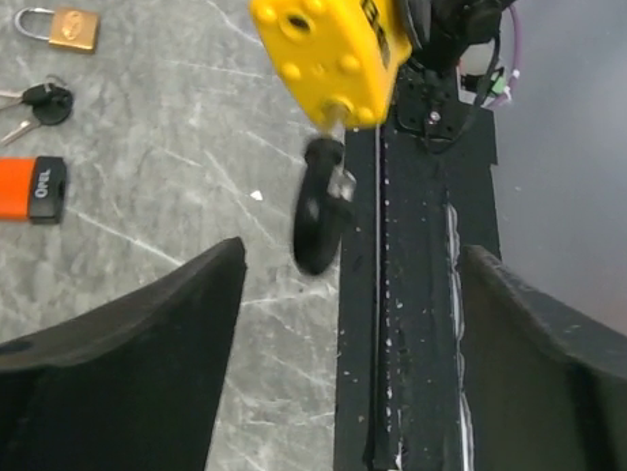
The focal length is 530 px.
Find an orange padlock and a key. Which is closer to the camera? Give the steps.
Orange padlock: at (26, 187), depth ≈ 34.9 cm
Key: at (317, 219), depth ≈ 12.3 cm
Compare the depths: 12.3 < 34.9
Closer to the camera: key
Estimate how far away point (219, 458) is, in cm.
34.9
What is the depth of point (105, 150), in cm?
40.1
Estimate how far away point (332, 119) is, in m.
0.141
